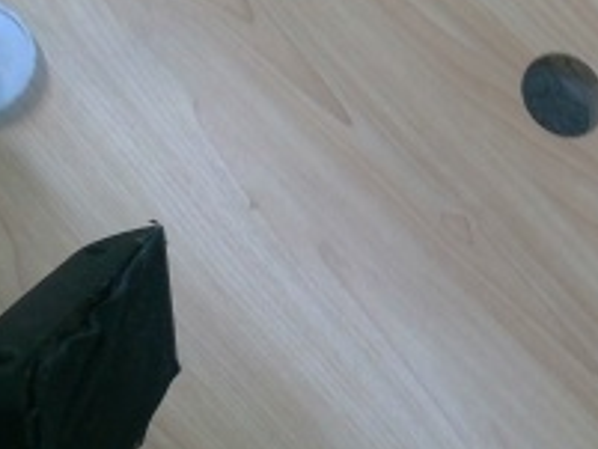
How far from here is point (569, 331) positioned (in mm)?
305

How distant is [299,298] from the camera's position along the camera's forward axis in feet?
0.972

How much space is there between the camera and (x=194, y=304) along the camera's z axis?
291 millimetres

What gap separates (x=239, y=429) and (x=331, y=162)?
0.420 ft

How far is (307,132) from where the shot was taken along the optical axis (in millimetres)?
314

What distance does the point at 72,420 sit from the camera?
7.1 centimetres

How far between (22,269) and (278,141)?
0.404 ft

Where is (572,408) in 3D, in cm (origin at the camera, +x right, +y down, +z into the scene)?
(13.1, 8.9, 29.7)

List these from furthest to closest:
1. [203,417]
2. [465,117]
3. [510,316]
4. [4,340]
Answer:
[465,117]
[510,316]
[203,417]
[4,340]

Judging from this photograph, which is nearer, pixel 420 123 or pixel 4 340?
pixel 4 340

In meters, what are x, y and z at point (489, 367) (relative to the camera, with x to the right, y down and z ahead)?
(0.090, 0.068, 0.298)

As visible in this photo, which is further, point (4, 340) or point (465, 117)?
point (465, 117)

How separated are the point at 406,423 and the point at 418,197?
10.6cm

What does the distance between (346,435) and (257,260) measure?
87 millimetres

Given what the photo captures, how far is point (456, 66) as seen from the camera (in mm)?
331

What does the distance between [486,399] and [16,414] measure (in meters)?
0.264

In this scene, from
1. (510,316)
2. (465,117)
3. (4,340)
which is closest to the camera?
(4,340)

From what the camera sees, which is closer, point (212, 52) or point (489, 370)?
point (489, 370)

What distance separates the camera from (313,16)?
0.329 metres

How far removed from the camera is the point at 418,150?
31.8 centimetres

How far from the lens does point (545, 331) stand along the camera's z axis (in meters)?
0.304

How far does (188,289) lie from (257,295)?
30 mm

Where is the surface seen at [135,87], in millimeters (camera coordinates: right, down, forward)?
(-75, -64, 311)
